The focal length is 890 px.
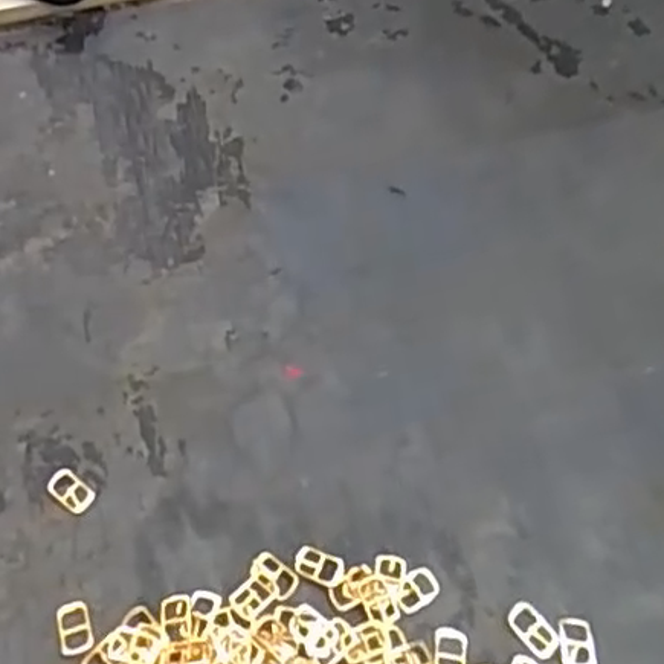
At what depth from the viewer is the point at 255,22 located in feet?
1.711

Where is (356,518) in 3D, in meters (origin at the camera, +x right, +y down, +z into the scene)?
(0.008, 0.072, 0.366)

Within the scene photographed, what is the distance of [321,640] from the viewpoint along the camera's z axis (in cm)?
33.9

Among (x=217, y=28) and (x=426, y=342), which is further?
(x=217, y=28)

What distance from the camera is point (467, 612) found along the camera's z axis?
351 millimetres

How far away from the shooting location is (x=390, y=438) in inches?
15.19

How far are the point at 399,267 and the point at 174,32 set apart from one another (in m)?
0.213

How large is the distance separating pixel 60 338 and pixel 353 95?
0.703ft

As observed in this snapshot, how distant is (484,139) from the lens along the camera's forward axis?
48.1 centimetres

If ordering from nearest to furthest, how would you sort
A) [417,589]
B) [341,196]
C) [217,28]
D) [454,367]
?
[417,589]
[454,367]
[341,196]
[217,28]

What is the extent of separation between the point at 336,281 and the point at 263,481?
0.350 ft

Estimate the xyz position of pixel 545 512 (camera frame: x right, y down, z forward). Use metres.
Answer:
(0.083, 0.069, 0.373)

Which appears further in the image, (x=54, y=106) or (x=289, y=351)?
(x=54, y=106)

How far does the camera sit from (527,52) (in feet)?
1.687

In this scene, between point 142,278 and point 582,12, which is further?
point 582,12

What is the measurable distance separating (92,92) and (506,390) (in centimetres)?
28.2

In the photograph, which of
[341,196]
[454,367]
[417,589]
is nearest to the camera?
[417,589]

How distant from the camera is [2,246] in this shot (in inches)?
16.87

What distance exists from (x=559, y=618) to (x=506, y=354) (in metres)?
0.111

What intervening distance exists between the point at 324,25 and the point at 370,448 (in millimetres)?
271

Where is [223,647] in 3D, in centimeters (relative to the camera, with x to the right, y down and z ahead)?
(-4.0, 11.1, 33.5)

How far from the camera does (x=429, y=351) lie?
41.0 cm

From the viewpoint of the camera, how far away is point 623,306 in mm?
426
